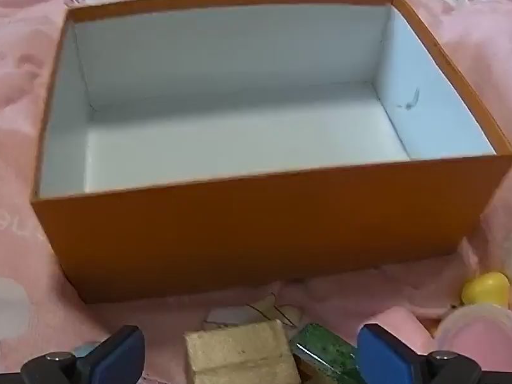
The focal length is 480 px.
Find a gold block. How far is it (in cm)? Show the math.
Position in the image: (239, 371)
Edges: (187, 379), (295, 361)
Size in pixels = sqrt((295 - 187)^2 + (379 - 361)^2) = 109 px
Physical size ≈ 6.2 cm
Distance = focal length * physical size / size in pixels = 480 * 6.2 / 109 = 27.3 cm
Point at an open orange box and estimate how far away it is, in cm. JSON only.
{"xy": [273, 229], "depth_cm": 28.3}
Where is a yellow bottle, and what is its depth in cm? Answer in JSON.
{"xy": [487, 288], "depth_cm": 32.2}
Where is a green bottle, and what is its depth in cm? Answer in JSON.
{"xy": [337, 368], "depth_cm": 27.9}
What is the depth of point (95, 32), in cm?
37.4
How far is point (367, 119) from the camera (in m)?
0.448
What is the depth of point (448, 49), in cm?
43.2
